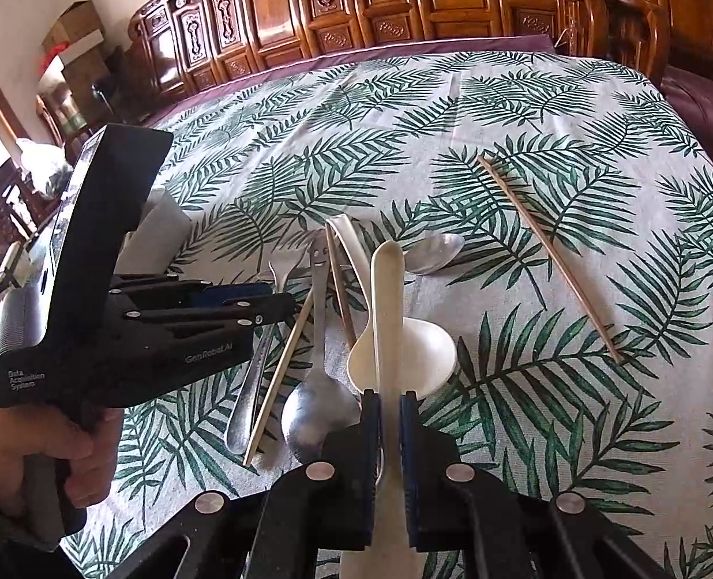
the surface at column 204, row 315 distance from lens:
15.7 centimeters
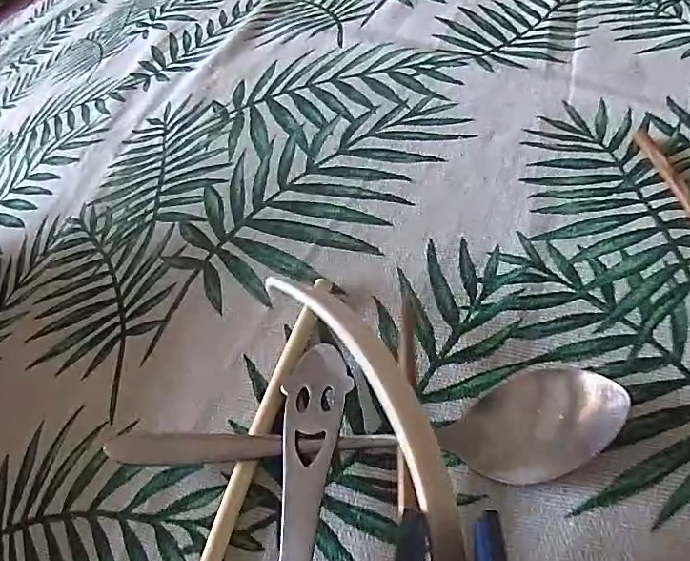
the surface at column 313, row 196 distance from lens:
22.1 centimeters
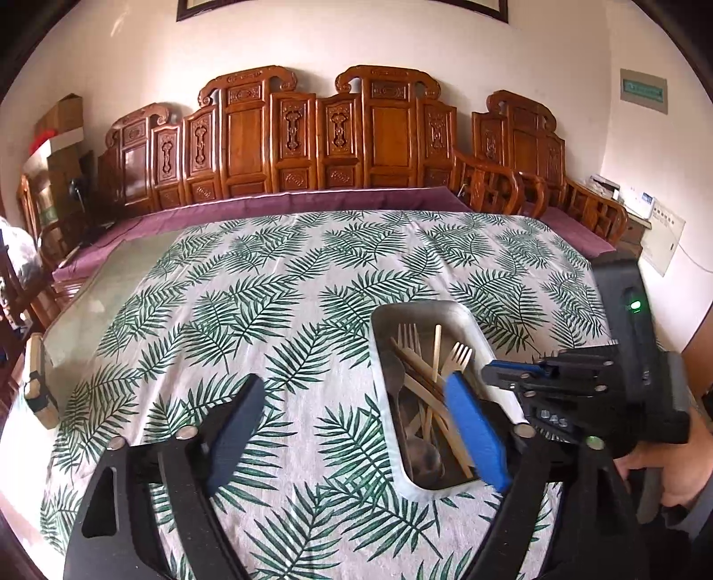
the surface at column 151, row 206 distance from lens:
114.4 centimeters
